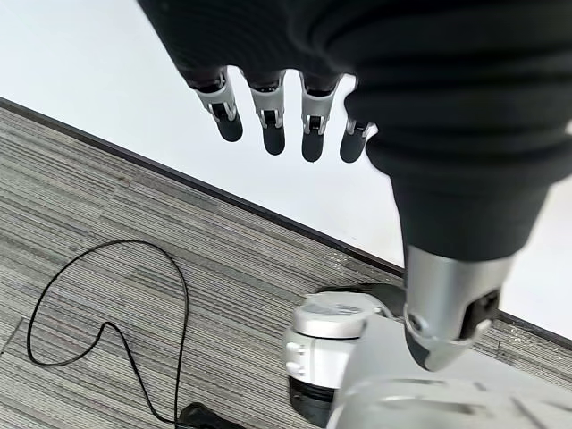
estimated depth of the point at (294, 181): 19 in
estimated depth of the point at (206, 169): 23 in
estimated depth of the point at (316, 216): 22 in
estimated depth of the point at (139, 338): 22 in
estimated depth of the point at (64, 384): 20 in
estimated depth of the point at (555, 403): 5 in
